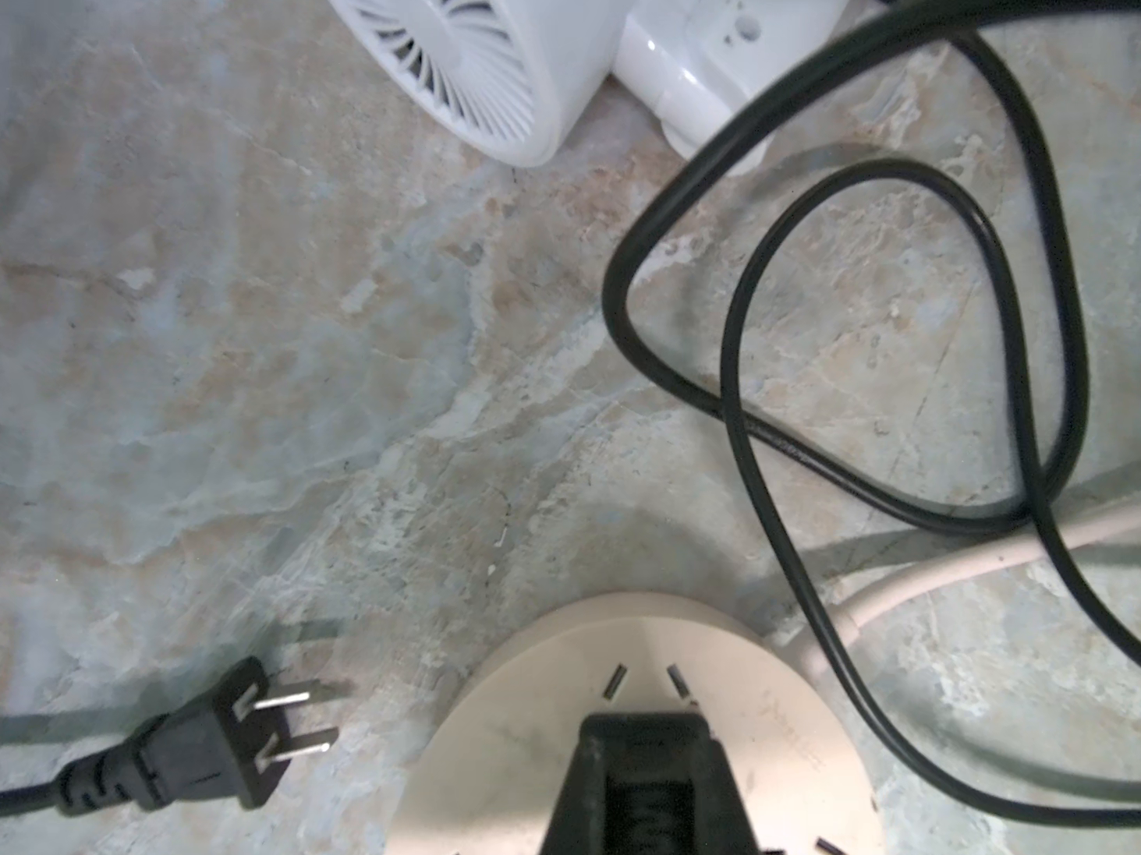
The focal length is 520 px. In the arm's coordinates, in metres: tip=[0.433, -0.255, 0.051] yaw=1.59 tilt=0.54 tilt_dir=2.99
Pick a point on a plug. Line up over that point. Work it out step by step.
Plug: at (218, 749)
Where the gripper would land: (648, 761)
Gap right in the image: about -0.087 m
Gap up in the image: about -0.003 m
Image right, in the arm's axes = (cos(yaw), sin(yaw)) = (cos(1.59), sin(1.59)) = (-0.019, 1.000)
Image up, in the arm's axes = (-sin(yaw), cos(yaw)) = (-1.000, -0.019)
Move = gap right * image right + gap up * image up = -0.087 * (-0.019, 1.000) + (-0.003) * (-1.000, -0.019) = (0.005, -0.087) m
Target = tip + move = (0.433, -0.255) + (0.005, -0.087) = (0.438, -0.342) m
Length of the move = sqrt(0.005^2 + (-0.087)^2) = 0.087 m
Already lined up (within 0.02 m)? 0.087 >= 0.02, so no
